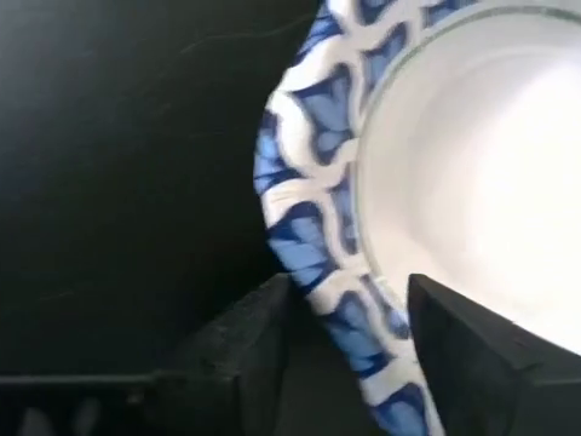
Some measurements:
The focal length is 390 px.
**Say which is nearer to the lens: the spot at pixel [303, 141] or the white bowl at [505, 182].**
spot at pixel [303, 141]

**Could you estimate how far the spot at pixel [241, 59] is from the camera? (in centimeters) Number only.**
14.7

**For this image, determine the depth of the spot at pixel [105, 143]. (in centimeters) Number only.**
15.1

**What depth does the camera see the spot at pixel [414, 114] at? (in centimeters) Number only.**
13.4

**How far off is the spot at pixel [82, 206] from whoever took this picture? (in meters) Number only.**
0.151

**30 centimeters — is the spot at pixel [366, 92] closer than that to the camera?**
yes

